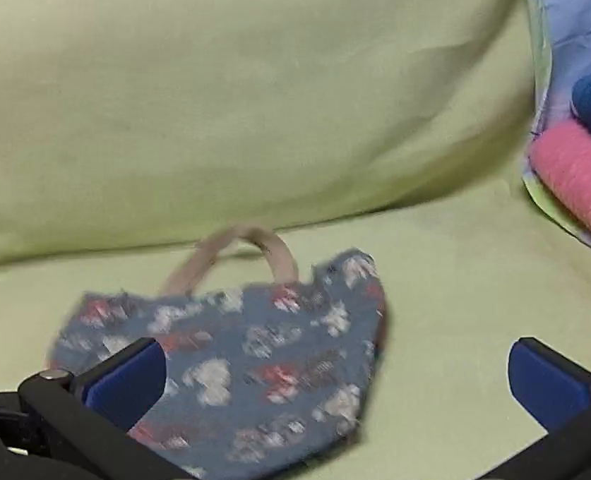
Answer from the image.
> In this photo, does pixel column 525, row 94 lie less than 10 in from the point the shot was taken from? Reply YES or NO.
NO
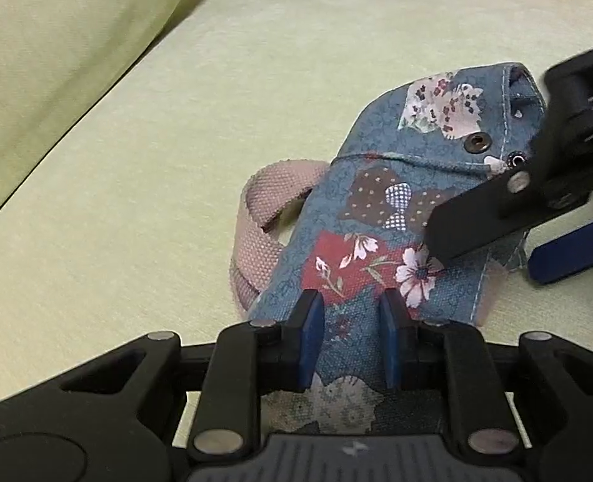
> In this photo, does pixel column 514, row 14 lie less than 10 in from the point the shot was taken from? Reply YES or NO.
NO
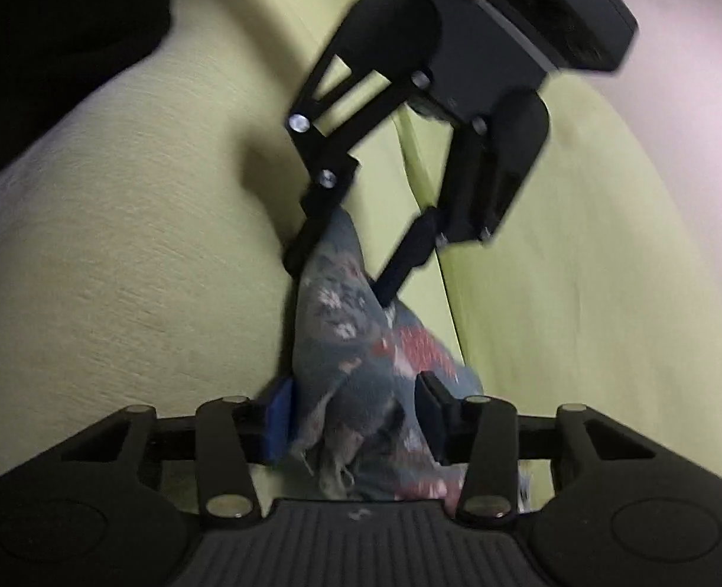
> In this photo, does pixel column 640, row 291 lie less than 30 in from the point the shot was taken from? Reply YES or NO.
YES
